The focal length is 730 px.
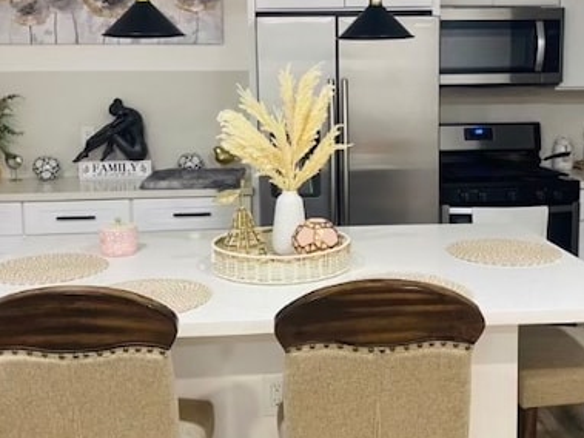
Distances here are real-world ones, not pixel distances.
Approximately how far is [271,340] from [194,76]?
2.38 m

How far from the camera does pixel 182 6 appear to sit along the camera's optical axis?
3.98 metres

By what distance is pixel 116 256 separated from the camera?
2361mm

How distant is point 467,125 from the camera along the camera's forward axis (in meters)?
4.10

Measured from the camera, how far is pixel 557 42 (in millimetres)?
3732

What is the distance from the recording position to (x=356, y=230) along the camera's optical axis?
2.69m

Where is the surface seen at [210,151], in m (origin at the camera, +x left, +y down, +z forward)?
(0.46, -0.38, 4.16)

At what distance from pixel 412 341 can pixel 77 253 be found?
1314 millimetres

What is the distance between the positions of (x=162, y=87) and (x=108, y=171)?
1.83ft

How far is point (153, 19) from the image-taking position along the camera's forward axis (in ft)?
7.35

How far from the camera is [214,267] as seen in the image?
7.03 ft

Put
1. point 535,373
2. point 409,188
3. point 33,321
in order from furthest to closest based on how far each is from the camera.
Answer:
point 409,188 > point 535,373 > point 33,321

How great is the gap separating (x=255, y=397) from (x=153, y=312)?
2.46 ft

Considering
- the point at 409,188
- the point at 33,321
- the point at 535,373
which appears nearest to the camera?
the point at 33,321

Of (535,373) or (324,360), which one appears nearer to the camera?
(324,360)

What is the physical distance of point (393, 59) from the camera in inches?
134

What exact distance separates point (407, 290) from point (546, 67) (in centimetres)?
271

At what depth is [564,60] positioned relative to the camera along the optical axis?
151 inches

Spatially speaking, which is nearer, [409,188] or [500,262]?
[500,262]

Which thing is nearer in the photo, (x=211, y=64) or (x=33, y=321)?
(x=33, y=321)

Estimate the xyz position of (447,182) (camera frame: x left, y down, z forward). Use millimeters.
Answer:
(-779, -182, 3620)

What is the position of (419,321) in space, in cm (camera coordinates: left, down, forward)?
(-25, 20, 146)

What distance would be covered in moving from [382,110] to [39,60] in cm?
195
